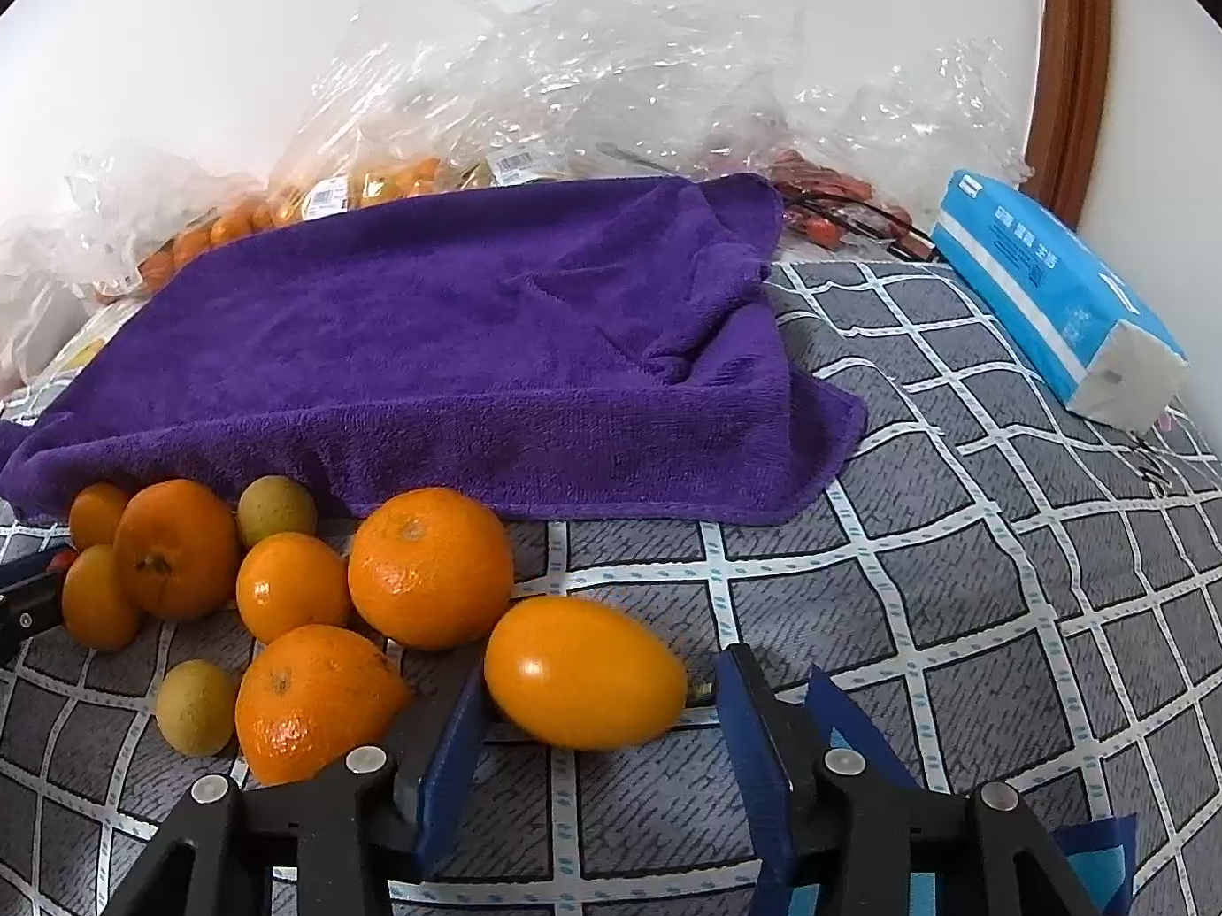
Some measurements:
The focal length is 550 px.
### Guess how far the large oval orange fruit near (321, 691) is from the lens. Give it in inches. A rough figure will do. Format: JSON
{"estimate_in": 4}

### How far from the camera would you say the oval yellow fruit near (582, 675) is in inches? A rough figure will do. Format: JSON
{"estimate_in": 4}

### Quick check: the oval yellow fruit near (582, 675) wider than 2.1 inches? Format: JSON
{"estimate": false}

